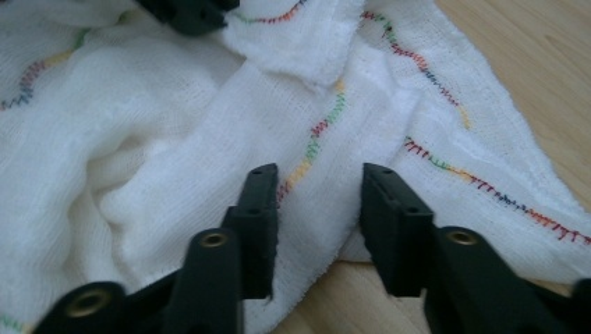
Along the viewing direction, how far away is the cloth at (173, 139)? ~0.102 metres
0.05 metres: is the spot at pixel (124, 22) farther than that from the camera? yes
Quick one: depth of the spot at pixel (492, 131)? ~0.125 metres
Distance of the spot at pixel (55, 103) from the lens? ~0.097 metres
